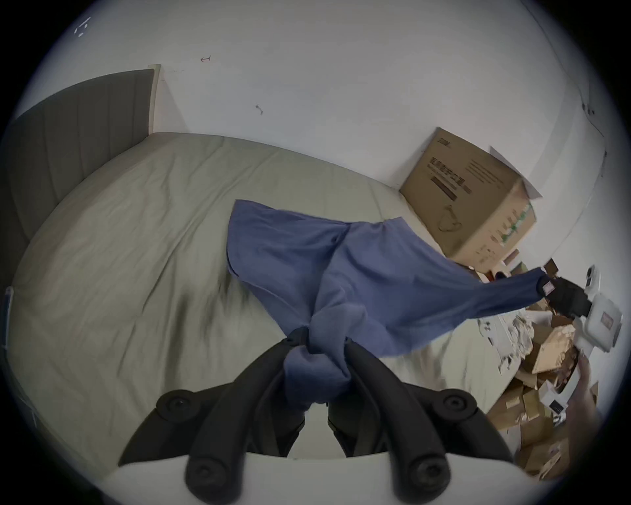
is the camera less than 0.3 m away from the spot at pixel 454,187
=> No
Given the spot at pixel 206,229 and the spot at pixel 226,357, return the one farther from the camera. Reply in plain English.
=> Out of the spot at pixel 206,229 and the spot at pixel 226,357, the one further from the camera is the spot at pixel 206,229.
camera distance: the spot at pixel 326,153 less than the spot at pixel 169,307?
=> No
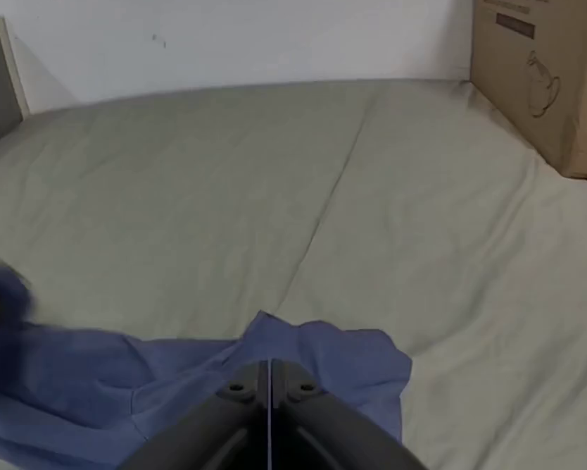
is the camera less than 0.6 m away from the blue short-sleeved shirt at 147,382
=> Yes
Given the spot at pixel 534,460 and the spot at pixel 39,134, return the one farther from the camera. Reply in plain English.
=> Out of the spot at pixel 534,460 and the spot at pixel 39,134, the one further from the camera is the spot at pixel 39,134.
camera distance: the spot at pixel 179,152 less than the spot at pixel 305,71?
=> Yes
